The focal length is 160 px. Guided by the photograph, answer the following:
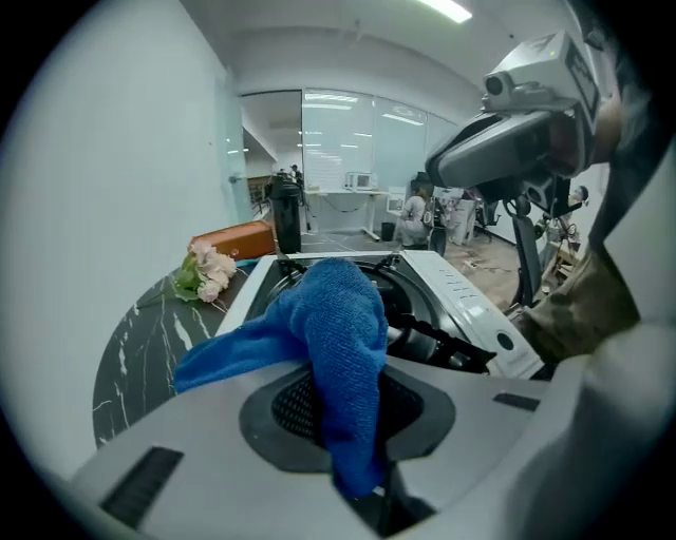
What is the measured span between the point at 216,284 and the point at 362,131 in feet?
10.069

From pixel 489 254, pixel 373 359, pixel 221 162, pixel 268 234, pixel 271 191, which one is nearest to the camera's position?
pixel 373 359

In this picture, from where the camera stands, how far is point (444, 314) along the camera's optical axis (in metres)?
0.152

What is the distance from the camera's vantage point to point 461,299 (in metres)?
0.169

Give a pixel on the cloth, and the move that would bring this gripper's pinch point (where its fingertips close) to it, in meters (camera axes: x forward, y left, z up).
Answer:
(341,339), offset (-0.040, 0.008, 0.023)

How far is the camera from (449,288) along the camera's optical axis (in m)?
0.188

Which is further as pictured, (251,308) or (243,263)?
(243,263)

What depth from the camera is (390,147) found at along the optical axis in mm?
2329

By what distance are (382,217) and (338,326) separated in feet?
9.779

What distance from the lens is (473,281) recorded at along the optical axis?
162.3 centimetres

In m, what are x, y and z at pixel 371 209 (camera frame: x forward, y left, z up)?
(2.590, -0.514, 1.079)

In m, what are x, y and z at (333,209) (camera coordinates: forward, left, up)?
(2.512, 0.128, 1.039)

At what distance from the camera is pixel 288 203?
15.40 inches

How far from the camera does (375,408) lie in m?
0.062

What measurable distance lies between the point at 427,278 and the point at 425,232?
2226 mm

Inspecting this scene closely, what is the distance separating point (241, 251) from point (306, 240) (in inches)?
8.73

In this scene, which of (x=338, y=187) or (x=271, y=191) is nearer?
(x=271, y=191)

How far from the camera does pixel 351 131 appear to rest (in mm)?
2095
